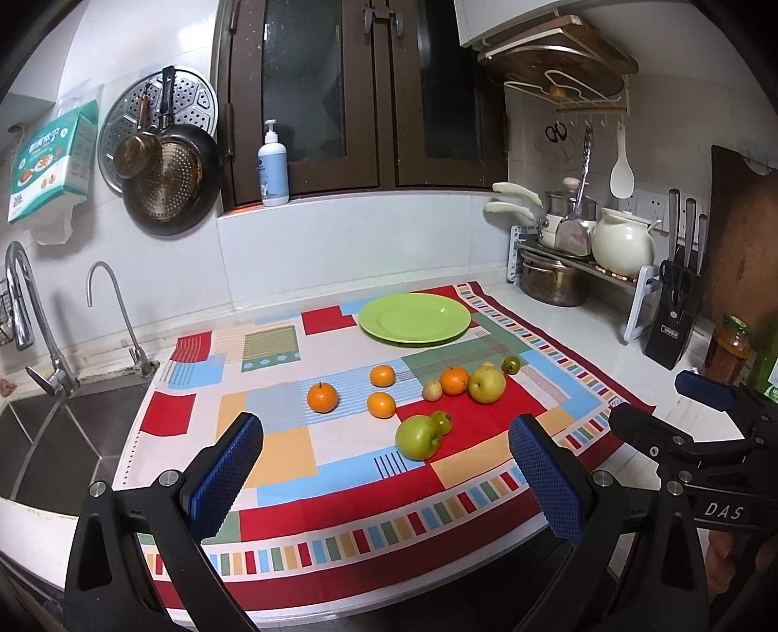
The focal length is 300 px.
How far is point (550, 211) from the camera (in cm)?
62.5
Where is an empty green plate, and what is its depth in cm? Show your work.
Position in the image: (414, 318)
Opposite edges: (357, 320), (471, 320)
Apparent size = 471 - 357 = 114 px
Physical size ≈ 22.2 cm
Distance from the camera = focal length * physical size / apparent size = 300 * 22.2 / 114 = 58.4 cm
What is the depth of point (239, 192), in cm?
55.3
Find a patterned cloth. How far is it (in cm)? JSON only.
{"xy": [340, 505], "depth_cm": 25.6}
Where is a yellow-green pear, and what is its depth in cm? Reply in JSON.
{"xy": [486, 383], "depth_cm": 36.0}
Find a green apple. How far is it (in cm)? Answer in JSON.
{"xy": [418, 435], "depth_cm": 28.9}
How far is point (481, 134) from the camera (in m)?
0.673
